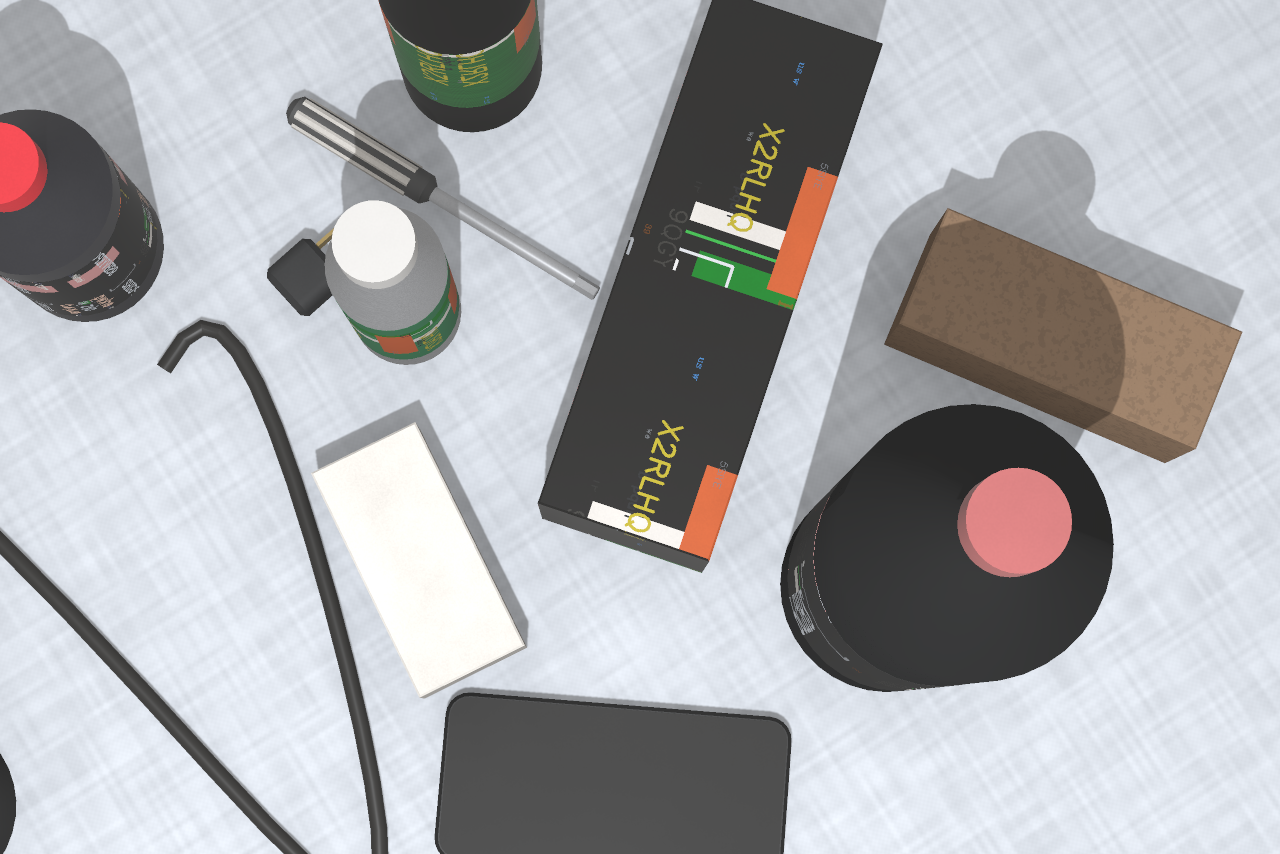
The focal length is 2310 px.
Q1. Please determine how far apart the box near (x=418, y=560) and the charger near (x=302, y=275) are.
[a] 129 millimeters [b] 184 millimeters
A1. [a]

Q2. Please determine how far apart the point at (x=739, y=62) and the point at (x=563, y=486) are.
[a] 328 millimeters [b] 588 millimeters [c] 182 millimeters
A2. [c]

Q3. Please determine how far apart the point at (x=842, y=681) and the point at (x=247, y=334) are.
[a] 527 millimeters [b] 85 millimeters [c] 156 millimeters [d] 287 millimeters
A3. [d]

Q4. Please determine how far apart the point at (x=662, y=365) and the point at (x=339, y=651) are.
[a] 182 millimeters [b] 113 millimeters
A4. [a]

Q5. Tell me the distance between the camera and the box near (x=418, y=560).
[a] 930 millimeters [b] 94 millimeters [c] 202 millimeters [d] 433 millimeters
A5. [a]

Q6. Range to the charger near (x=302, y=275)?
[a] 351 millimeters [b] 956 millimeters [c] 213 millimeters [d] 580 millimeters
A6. [b]

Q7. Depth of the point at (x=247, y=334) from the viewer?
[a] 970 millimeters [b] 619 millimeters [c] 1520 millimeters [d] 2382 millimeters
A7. [a]

